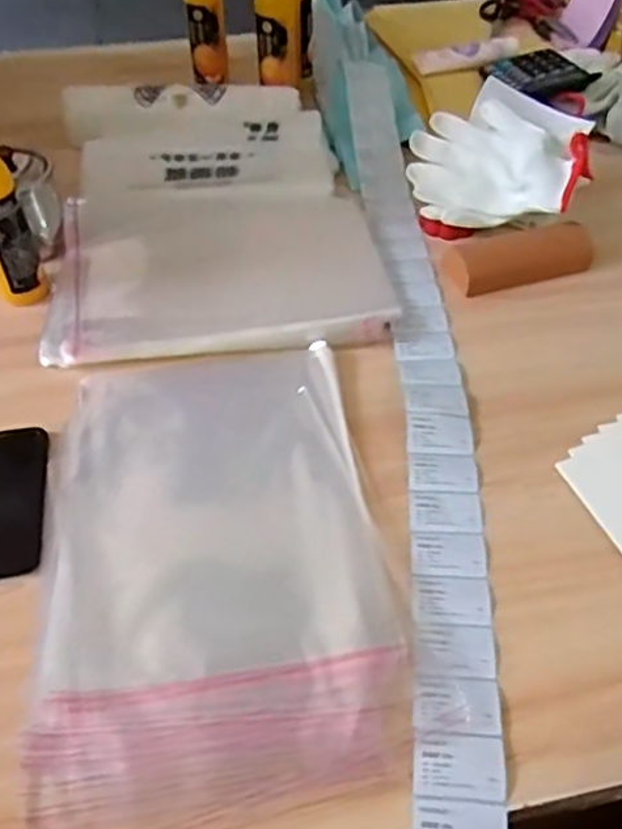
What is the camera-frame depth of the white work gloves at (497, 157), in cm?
85.2
